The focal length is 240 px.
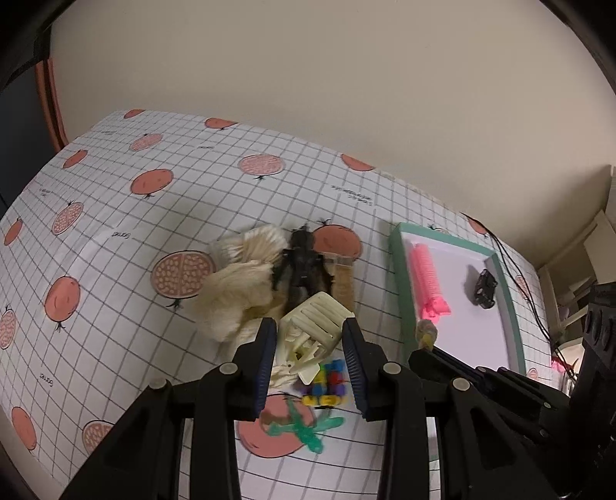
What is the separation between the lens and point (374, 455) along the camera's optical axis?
6.67 inches

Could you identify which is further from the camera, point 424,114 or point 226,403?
point 424,114

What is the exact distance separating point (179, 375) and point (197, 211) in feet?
0.66

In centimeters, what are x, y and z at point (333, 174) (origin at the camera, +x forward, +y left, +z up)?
(37.2, -4.4, 15.0)

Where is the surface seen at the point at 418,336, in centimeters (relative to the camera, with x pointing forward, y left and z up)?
(15.5, -8.2, -5.3)

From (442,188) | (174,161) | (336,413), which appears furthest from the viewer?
(442,188)

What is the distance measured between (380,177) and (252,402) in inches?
16.58

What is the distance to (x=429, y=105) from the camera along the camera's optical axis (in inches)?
12.66

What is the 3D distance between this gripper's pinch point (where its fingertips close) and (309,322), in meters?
0.005

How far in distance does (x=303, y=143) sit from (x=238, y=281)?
13.21 inches

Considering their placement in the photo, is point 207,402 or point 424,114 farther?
point 424,114

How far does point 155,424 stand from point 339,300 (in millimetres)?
195

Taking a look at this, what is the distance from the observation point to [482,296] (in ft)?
0.90

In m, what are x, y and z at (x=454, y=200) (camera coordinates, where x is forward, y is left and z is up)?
(0.452, -0.338, 0.148)

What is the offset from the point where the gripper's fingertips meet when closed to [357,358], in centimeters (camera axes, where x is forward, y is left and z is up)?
(-4.3, -2.0, -0.3)

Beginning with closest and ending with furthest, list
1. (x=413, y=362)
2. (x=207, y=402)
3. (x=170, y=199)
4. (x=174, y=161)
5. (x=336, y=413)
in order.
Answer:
(x=207, y=402)
(x=413, y=362)
(x=336, y=413)
(x=170, y=199)
(x=174, y=161)

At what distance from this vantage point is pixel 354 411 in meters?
0.19

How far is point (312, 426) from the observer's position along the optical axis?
7.03 inches

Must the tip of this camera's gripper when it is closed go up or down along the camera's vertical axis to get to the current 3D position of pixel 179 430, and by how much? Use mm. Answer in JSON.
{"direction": "down", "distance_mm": 23}

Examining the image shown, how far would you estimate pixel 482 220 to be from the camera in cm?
45.6

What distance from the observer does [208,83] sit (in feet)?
1.28

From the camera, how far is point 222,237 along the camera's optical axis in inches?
10.43

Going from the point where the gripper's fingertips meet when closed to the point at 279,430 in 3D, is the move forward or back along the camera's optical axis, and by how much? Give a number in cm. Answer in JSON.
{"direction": "forward", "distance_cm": 3.4}

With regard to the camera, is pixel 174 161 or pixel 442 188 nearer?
pixel 174 161

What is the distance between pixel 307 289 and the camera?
0.21 metres

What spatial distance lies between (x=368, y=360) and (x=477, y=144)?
49.2cm

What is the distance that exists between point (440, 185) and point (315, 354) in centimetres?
48.0
